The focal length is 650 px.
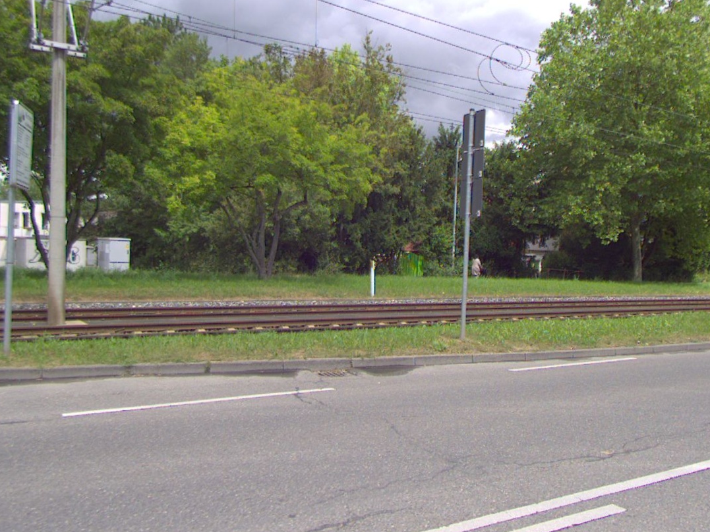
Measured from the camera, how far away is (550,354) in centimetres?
1056

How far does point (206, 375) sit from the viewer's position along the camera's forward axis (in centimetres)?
792

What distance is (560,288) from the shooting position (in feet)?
89.2

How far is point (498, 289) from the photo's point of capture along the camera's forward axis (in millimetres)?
25109

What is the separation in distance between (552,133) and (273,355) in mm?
33993

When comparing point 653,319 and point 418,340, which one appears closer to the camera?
point 418,340

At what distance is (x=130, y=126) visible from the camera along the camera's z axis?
20678mm

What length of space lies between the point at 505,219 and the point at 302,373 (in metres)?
34.4

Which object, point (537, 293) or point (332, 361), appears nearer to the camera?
point (332, 361)

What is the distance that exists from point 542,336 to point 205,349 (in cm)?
577

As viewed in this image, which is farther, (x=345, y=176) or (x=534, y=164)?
(x=534, y=164)

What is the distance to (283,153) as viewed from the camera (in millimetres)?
20909

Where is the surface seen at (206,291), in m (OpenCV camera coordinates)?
(-4.34, 0.72, 18.89)

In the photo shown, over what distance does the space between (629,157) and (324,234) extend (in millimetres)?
17151

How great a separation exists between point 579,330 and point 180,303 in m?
10.3

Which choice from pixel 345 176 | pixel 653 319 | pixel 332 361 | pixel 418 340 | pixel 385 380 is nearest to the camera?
pixel 385 380

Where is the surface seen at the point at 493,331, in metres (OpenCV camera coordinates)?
(2.37, 1.08, 11.17)

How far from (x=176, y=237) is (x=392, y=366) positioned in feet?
105

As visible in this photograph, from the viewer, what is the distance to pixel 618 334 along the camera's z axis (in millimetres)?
12025

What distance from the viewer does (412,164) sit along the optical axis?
120ft

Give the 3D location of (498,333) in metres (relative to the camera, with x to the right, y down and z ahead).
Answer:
(2.39, 1.09, 10.93)

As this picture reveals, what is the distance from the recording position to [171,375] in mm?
7856

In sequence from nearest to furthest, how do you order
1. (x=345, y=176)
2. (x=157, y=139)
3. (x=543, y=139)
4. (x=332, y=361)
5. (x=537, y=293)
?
(x=332, y=361)
(x=157, y=139)
(x=345, y=176)
(x=537, y=293)
(x=543, y=139)
